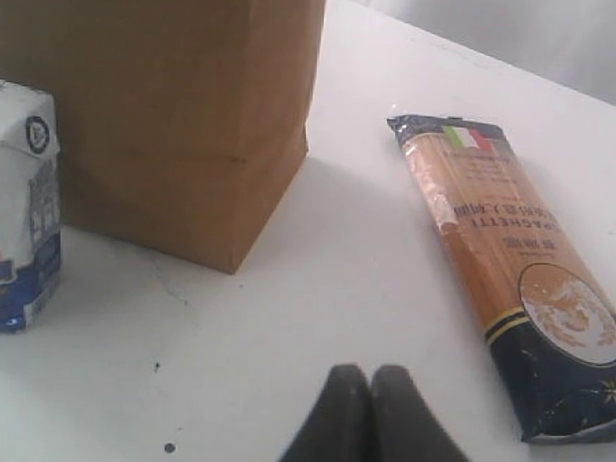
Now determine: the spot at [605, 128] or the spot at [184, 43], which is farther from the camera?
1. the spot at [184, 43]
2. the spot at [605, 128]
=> 2
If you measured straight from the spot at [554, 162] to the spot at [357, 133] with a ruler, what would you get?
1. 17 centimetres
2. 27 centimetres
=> 1
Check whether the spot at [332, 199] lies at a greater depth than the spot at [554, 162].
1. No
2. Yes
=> 1
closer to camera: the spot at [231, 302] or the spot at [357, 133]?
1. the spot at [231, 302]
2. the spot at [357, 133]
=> 1
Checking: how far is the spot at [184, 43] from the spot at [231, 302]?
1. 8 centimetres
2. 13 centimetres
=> 2
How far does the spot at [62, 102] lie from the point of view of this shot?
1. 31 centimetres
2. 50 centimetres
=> 1
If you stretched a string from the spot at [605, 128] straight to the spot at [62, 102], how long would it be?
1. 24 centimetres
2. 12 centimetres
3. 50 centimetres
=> 3
